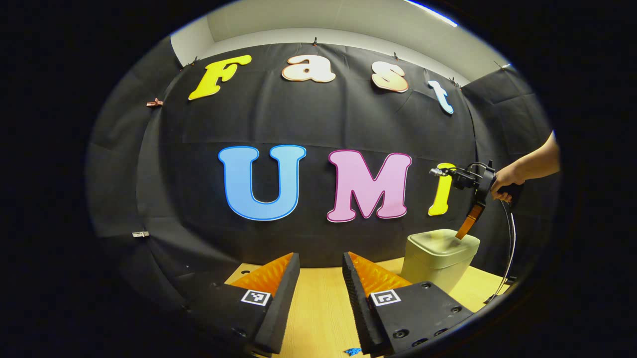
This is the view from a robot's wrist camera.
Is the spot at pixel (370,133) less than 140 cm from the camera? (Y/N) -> Y
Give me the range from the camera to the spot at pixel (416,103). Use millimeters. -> Around 580 mm.
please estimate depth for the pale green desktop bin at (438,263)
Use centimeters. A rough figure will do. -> Around 26 cm.
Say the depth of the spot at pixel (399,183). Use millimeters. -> Somewhere near 590 mm.
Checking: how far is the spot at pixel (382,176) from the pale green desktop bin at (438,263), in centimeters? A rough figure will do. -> Straight line: 41 cm.
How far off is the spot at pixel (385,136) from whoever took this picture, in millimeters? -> It's about 570 mm away.
